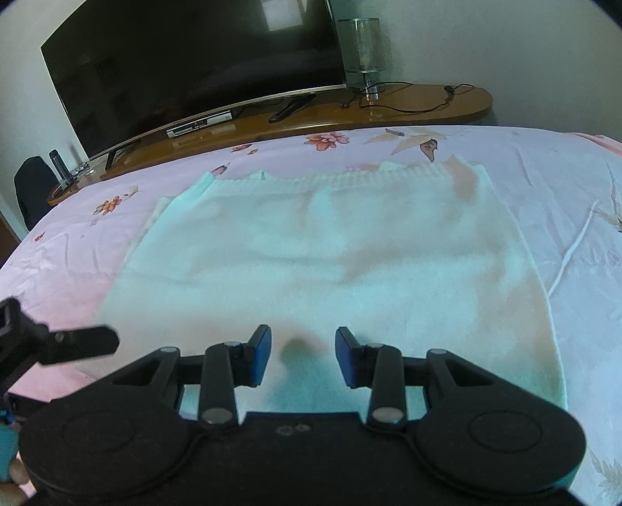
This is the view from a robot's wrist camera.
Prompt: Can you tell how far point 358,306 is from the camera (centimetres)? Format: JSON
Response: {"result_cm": 20.3}

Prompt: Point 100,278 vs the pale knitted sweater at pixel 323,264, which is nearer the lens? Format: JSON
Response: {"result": "pale knitted sweater at pixel 323,264"}

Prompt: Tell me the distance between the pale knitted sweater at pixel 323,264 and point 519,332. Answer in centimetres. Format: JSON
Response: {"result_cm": 16.4}

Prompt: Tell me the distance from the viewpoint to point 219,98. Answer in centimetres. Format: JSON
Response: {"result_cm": 84.9}

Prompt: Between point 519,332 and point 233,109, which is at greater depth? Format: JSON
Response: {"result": "point 233,109"}

